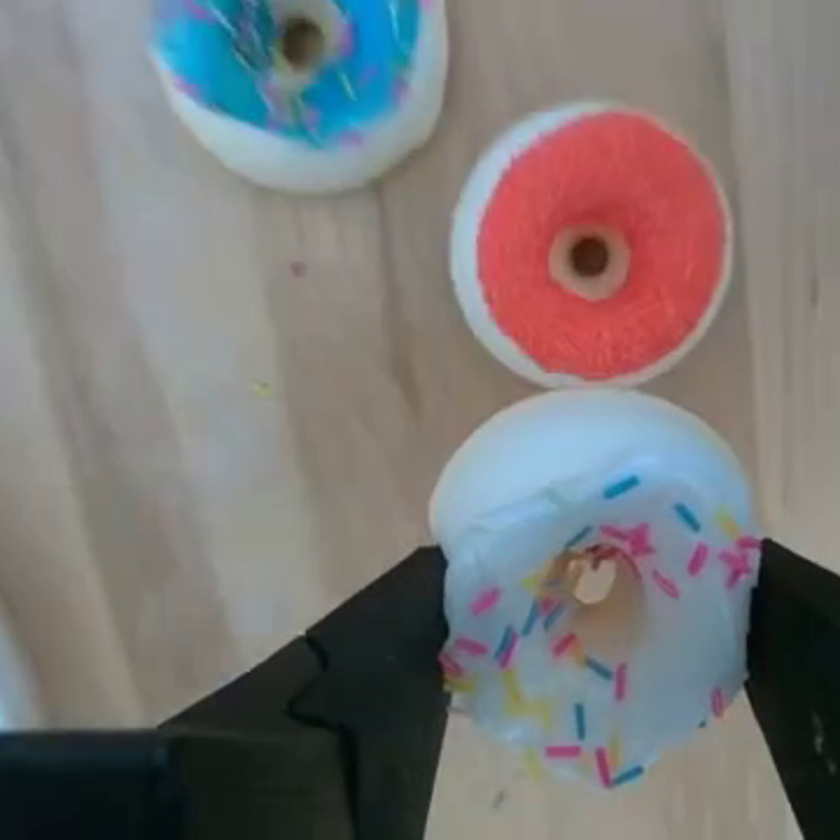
The tiny red donut at 607,176 is roughly 45 millimetres across.
The tiny red donut at 607,176 lies at roughly 125 millimetres from the camera.
